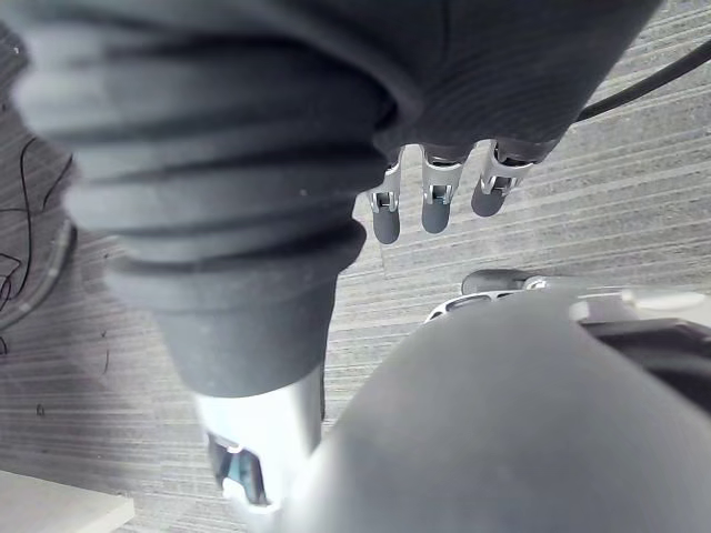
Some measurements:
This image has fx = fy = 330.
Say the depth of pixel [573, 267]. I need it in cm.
Maybe 60.1 cm.
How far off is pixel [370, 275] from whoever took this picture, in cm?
Approximately 73.5 cm.
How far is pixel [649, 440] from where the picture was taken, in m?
It's 0.089 m away.
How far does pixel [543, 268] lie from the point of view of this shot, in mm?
617 mm or so.
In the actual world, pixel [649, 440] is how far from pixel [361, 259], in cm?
Roughly 65.5 cm.
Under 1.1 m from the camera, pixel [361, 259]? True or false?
true
